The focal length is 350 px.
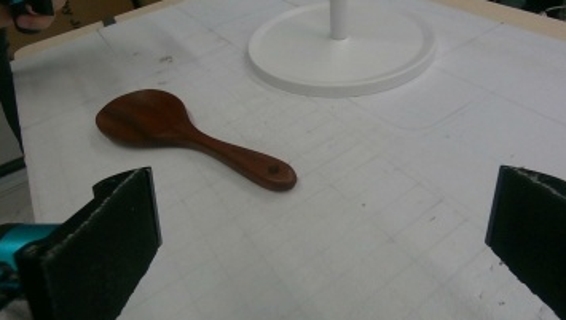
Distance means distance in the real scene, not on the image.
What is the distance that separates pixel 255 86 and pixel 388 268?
0.227m

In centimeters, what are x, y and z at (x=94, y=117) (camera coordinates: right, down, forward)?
(-19.1, -4.4, 35.3)

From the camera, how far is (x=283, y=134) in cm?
29.9

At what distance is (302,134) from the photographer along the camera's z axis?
296 millimetres

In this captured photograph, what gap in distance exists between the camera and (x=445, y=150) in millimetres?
263

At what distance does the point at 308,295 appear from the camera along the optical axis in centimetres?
19.5

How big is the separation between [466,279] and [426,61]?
226 millimetres

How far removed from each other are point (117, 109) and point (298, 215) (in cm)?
21.7

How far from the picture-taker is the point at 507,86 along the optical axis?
12.19 inches

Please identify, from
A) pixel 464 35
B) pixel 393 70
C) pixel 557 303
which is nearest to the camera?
pixel 557 303

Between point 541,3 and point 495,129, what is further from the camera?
point 541,3

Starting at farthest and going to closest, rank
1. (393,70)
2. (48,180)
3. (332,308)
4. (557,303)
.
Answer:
1. (393,70)
2. (48,180)
3. (332,308)
4. (557,303)

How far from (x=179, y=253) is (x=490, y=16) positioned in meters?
0.437

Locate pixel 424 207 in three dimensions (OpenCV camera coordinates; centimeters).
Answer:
(9.4, 3.2, 22.8)

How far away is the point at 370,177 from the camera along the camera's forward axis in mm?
252

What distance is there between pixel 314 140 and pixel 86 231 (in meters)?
0.233

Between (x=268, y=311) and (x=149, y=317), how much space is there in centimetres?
6.9

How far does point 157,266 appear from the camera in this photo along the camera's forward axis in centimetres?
22.0

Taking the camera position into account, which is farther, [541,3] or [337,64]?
[541,3]

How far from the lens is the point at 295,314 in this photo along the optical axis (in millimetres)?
189

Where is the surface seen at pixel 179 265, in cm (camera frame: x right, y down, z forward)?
(-6.6, 6.7, 22.0)

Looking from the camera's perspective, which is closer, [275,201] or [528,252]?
[528,252]

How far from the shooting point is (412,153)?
26.4 cm
